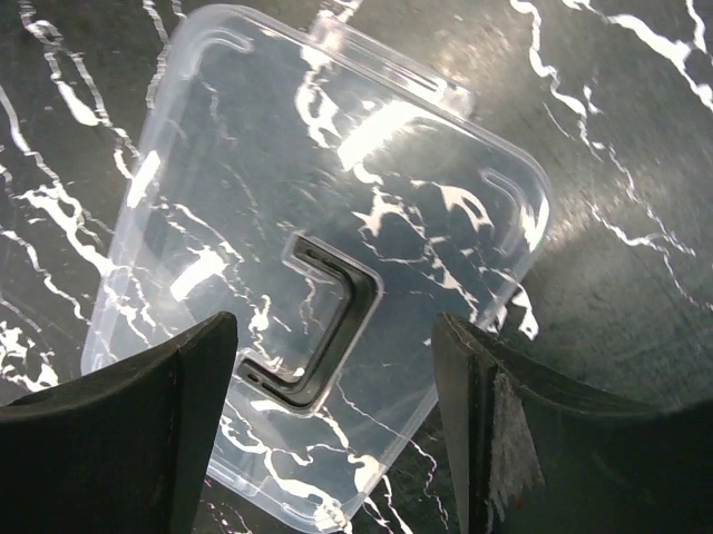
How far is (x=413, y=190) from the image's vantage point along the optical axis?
0.616 feet

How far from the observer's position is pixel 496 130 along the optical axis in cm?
17.3

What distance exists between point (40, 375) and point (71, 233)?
4.14 inches

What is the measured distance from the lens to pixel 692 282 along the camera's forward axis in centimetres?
17.1

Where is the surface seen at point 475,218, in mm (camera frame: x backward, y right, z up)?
(-185, 50, 22)

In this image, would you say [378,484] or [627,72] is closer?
[627,72]

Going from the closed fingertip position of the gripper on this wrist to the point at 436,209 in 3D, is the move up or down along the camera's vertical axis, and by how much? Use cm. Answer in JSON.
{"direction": "up", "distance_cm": 4.3}

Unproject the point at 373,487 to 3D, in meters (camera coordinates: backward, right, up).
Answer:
(-0.238, 0.009, -0.118)

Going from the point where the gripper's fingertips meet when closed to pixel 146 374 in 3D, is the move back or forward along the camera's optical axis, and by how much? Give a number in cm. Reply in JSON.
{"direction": "back", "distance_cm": 6.2}

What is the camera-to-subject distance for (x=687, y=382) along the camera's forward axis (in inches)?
7.17

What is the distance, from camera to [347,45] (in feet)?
0.583

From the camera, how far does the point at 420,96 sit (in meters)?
0.176

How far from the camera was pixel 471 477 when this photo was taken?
0.102m

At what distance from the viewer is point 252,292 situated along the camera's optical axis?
0.221m

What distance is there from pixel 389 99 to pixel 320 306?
0.099 metres

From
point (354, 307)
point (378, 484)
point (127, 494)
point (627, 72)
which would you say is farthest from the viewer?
point (378, 484)

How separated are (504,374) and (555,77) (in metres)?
0.128

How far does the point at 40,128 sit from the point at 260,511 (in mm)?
246

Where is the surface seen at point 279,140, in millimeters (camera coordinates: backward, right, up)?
(-196, -35, 58)

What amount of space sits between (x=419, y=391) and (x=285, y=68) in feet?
0.524

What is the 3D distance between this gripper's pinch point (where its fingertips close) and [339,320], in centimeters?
6.5

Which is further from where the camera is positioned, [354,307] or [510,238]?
[354,307]

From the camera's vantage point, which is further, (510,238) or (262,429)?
(262,429)

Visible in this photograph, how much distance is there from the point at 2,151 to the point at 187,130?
116mm

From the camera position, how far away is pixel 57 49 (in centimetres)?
21.0

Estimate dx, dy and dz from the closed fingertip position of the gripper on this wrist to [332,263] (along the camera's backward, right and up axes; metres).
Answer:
(-0.057, -0.004, 0.020)

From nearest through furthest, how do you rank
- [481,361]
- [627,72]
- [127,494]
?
[127,494] → [481,361] → [627,72]
